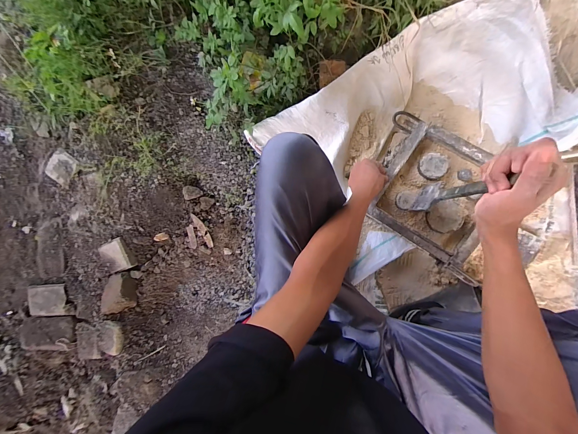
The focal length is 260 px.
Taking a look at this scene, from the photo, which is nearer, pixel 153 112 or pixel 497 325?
pixel 497 325

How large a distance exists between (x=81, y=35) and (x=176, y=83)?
0.850 feet

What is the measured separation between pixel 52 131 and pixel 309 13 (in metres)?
0.963

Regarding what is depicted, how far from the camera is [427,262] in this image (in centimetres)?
67.3

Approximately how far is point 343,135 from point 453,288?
47.8cm

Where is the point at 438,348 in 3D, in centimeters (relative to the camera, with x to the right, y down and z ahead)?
(22.4, 19.6, 38.3)

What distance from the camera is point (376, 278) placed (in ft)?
2.296

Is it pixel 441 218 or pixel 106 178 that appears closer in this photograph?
pixel 441 218

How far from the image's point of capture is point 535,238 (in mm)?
637

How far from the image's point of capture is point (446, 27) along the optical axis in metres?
0.663

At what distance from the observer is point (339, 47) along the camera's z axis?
0.665 m

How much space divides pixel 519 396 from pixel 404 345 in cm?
12.7

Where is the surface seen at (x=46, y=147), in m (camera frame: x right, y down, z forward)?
(-0.872, -0.250, 0.920)

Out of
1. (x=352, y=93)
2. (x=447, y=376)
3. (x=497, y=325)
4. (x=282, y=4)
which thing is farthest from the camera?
(x=352, y=93)

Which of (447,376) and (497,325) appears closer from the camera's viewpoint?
(497,325)

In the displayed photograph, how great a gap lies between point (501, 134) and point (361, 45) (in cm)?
42.1

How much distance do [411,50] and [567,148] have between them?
0.431 m

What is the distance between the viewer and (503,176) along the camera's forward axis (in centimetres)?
29.9

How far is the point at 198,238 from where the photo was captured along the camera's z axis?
0.799 m

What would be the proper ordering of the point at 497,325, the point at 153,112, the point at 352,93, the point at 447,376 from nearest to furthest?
the point at 497,325 < the point at 447,376 < the point at 352,93 < the point at 153,112

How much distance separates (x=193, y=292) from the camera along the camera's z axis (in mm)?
820

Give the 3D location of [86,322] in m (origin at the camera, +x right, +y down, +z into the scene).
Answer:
(-0.650, 0.337, 0.819)

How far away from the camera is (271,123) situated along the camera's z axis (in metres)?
0.683
